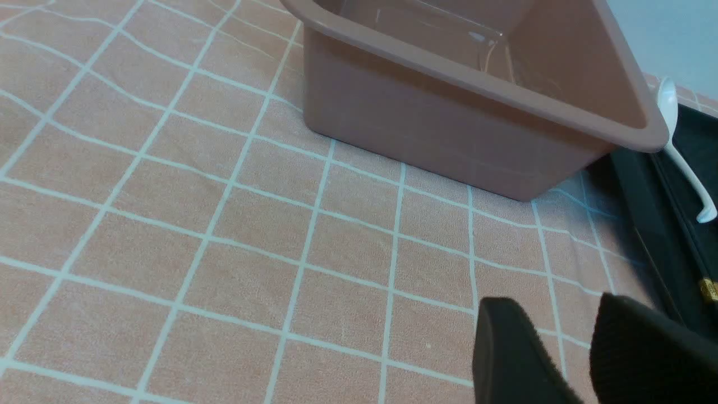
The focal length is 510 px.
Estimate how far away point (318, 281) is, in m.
0.246
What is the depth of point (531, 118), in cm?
26.7
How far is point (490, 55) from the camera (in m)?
0.469
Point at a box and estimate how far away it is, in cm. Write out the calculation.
Position in the image: (427, 129)
Edge pixels: (304, 100), (655, 100)
Size in the image = 655 - 304 = 351 px
Actual size ≈ 20.7 cm
Distance from the camera = focal length * actual size / size in the image = 510 * 20.7 / 351 = 30.1 cm
